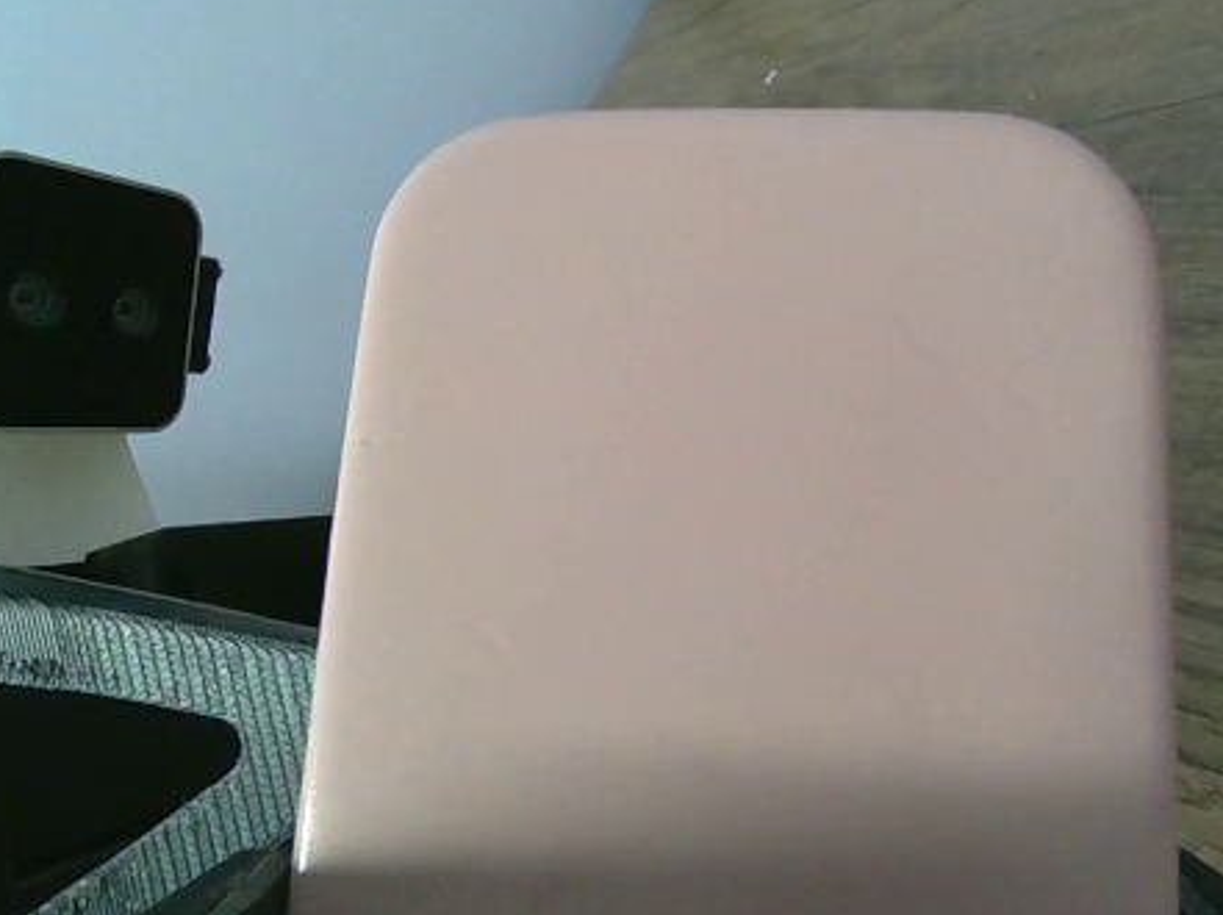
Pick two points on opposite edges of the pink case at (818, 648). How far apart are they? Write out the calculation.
Physical span ≈ 6.7 cm
Opposite edges: (323, 648), (1168, 648)
Span in the image = 1168 − 323 = 845 px
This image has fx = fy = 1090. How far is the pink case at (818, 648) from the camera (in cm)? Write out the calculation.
Distance = focal length × physical span / span in the image = 1090 × 6.7 / 845 = 8.6 cm
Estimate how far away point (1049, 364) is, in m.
0.088
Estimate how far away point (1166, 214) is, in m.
0.283
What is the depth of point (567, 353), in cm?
9.2
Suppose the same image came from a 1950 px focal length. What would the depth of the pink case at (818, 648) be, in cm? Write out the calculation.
Distance = focal length × physical span / span in the image = 1950 × 6.7 / 845 = 15.5 cm
